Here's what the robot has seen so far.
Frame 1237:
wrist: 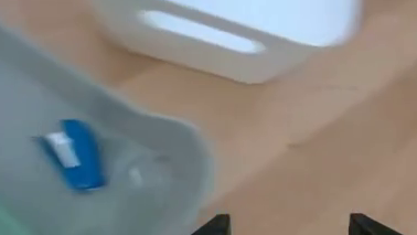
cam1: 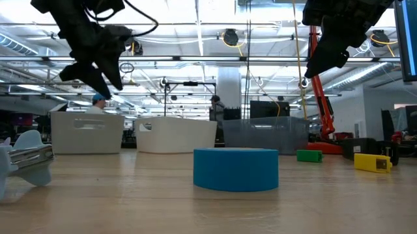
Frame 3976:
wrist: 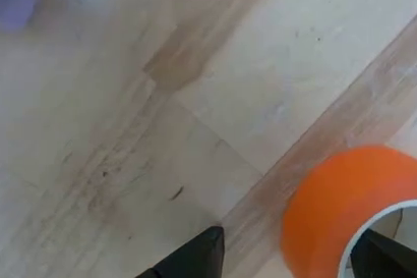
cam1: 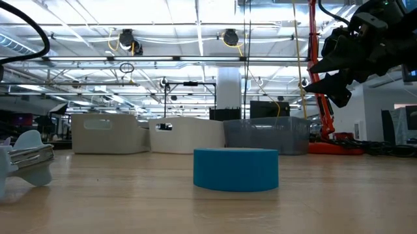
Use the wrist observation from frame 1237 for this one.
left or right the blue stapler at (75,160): left
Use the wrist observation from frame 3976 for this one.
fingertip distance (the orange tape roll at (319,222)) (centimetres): 2
